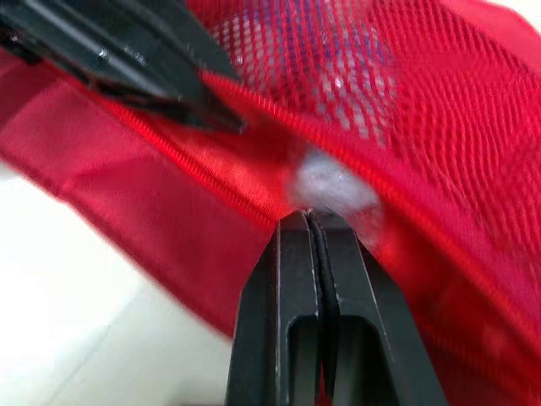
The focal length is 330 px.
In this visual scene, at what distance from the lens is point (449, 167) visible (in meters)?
0.104

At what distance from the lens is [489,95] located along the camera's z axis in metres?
0.129

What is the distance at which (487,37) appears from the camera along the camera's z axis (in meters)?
0.146

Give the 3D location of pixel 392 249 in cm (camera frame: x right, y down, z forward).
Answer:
(3.1, 1.2, 8.6)

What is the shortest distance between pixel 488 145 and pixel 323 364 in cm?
9.5

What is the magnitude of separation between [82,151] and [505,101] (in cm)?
15.8

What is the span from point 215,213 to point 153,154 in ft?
0.099

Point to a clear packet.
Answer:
[329,182]

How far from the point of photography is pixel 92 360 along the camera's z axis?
0.113 meters

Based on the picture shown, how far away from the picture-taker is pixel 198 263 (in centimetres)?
10.4

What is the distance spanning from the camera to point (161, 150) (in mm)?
111

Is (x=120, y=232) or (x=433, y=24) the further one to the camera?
(x=433, y=24)

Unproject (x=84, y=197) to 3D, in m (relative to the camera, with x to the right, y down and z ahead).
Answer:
(-0.059, -0.002, 0.103)

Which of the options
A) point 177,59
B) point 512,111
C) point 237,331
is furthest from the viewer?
point 512,111

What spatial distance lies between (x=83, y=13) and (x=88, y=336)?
10.0 centimetres

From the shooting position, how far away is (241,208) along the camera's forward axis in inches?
4.21

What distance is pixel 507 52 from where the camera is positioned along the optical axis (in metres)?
0.145

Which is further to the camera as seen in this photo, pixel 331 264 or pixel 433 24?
pixel 433 24
